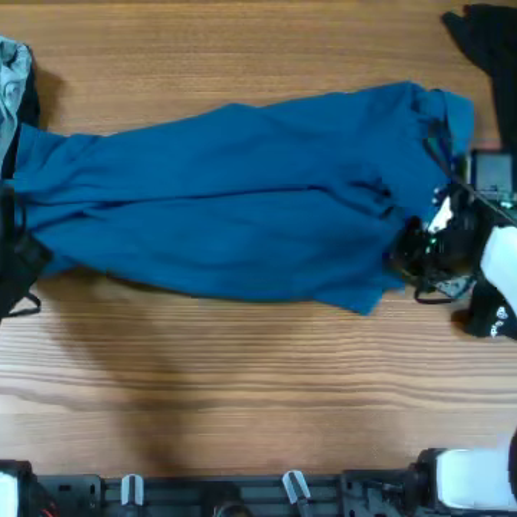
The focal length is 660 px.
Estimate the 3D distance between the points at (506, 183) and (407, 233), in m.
0.137
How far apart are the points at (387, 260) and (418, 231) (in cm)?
5.1
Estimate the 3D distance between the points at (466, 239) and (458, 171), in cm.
11.9
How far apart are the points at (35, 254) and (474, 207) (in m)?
0.477
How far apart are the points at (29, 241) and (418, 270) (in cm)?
46.1
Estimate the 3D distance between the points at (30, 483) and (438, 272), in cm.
51.0
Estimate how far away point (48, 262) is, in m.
0.762
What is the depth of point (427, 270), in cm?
77.1
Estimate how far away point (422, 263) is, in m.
0.772
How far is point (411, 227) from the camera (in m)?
0.792
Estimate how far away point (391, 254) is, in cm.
78.5
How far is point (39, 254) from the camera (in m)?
0.760
